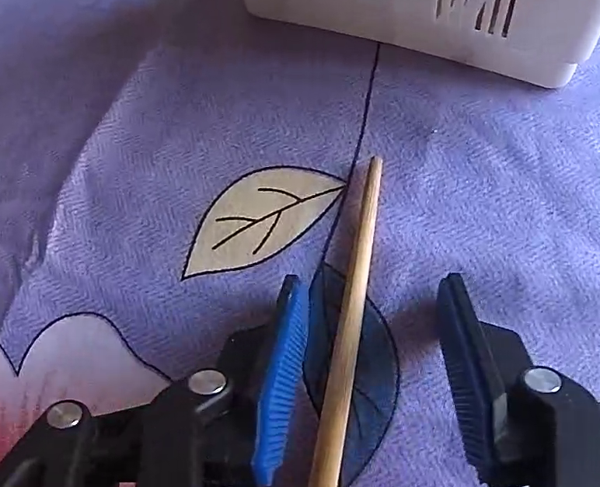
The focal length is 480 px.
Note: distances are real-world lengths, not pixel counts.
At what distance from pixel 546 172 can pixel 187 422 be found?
0.124 meters

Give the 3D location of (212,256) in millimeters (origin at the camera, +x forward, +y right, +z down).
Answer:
(141, -26, 4)

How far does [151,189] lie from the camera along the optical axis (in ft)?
0.501

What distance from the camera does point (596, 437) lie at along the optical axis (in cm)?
5.9

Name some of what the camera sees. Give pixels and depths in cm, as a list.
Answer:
- light wooden chopstick [347,349]: 12.1 cm

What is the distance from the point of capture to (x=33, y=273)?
0.149m

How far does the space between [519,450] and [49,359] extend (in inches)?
5.32

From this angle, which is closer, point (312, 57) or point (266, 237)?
point (266, 237)

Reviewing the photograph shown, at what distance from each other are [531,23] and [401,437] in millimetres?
124

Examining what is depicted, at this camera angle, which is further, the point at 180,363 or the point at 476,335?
the point at 180,363

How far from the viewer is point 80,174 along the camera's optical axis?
16.0cm

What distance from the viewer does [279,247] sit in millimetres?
139

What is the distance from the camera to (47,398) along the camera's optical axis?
132 mm

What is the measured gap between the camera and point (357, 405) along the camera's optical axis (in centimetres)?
12.0

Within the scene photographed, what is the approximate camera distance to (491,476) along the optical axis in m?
0.066

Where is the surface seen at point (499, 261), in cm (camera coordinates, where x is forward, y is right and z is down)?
(12.6, 5.5, 0.6)

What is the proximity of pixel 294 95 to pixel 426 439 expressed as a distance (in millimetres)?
116

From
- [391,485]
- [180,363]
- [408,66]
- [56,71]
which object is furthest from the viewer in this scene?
[56,71]
